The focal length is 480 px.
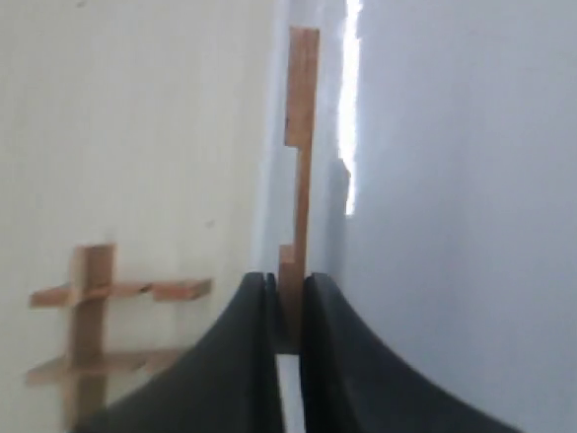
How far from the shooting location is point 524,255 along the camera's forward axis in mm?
209

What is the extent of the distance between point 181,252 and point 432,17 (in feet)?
0.52

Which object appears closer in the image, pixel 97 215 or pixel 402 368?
pixel 402 368

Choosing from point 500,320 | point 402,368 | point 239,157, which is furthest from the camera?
point 239,157

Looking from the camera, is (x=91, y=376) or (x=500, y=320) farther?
(x=91, y=376)

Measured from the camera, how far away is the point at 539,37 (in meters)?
0.21

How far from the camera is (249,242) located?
226 mm

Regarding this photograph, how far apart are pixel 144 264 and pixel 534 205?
0.588 ft

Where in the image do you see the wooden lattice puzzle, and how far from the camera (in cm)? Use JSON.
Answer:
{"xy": [102, 326], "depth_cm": 23.8}

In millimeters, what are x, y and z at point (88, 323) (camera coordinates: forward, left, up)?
(239, 97, -51)

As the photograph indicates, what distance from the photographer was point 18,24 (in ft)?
0.83

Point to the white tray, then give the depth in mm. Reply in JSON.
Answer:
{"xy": [473, 185], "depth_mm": 213}

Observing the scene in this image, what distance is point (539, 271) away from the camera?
208 mm

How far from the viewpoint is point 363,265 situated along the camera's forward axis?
218 millimetres

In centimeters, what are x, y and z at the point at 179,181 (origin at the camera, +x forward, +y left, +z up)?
(23.5, 5.3, 1.7)

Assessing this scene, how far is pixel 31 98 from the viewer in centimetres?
25.0

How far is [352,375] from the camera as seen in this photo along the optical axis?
0.236ft

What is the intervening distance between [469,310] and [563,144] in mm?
82

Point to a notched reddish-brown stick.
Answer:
(303, 156)

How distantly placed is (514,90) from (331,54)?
0.270 feet
